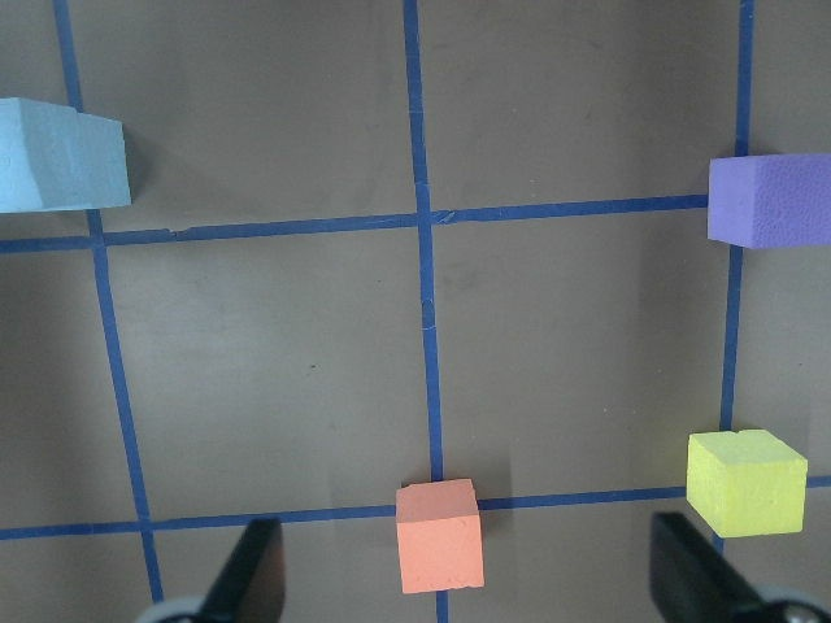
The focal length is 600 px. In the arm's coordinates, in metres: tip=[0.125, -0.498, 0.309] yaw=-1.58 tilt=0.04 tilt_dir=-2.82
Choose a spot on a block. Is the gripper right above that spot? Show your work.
Block: pixel (745, 476)
Spot straight below the gripper: (429, 326)
Gap right in the image ≈ 0.223 m
Gap up in the image ≈ -0.106 m
Image right, in the arm's axes = (cos(yaw), sin(yaw)) = (cos(-1.58), sin(-1.58)) = (-0.009, -1.000)
Image up, in the arm's axes = (-sin(yaw), cos(yaw)) = (1.000, -0.009)
Move = gap right × image right + gap up × image up = 0.223 × (-0.009, -1.000) + (-0.106) × (1.000, -0.009) = (-0.108, -0.222) m
Goal = tip + move = (0.125, -0.498) + (-0.108, -0.222) = (0.017, -0.720) m
Distance to move = √((-0.108)² + (-0.222)²) = 0.247 m
Lined up (within 0.02 m)? 0.247 ≥ 0.02, so no
